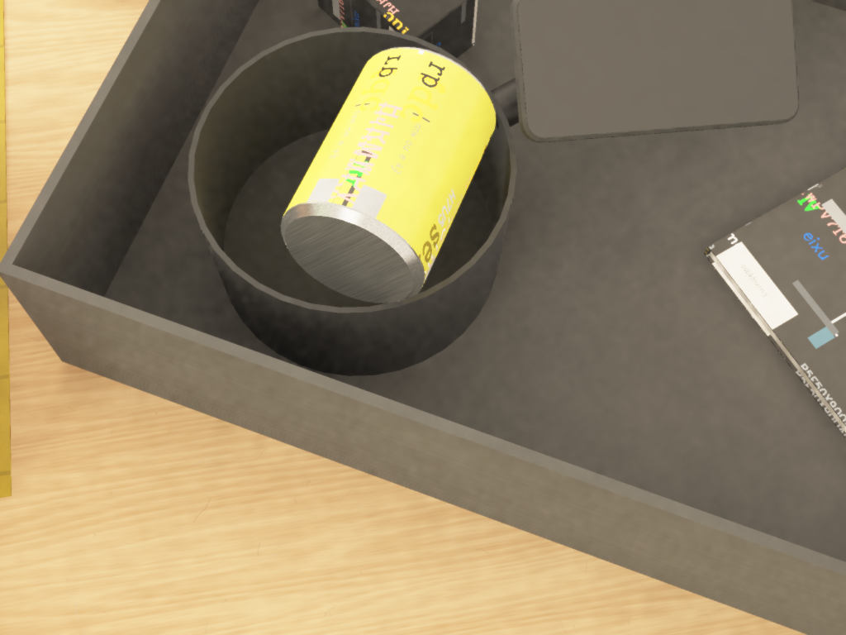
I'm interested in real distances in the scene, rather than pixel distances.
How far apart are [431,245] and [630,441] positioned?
0.181 m

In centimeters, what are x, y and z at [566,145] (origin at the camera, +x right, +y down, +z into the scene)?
(8.8, -10.5, 74.8)

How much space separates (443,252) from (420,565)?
18.2 centimetres

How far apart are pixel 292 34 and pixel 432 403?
0.864 ft

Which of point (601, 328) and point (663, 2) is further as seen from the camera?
point (601, 328)

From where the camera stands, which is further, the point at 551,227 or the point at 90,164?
the point at 551,227

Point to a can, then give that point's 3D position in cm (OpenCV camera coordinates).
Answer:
(390, 175), at (-1.5, -6.5, 56.1)

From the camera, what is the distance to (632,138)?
0.750 metres

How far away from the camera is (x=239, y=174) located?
0.717 metres

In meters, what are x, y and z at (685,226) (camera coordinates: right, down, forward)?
(0.156, -0.054, 0.726)

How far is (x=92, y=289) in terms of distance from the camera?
0.686 metres

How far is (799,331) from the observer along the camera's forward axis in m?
0.689

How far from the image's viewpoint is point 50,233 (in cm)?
61.2

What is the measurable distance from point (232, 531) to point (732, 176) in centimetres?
36.2

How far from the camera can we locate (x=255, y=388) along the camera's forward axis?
0.600 meters

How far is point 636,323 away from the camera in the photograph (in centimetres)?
70.1

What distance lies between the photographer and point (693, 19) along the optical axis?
638 mm
